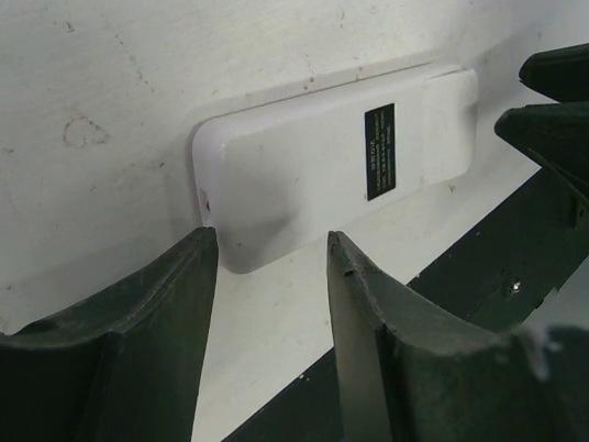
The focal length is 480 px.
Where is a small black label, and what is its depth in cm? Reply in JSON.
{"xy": [378, 118], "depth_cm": 18.2}
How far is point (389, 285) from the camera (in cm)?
9.8
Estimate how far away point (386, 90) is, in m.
0.182
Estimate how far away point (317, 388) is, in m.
0.234
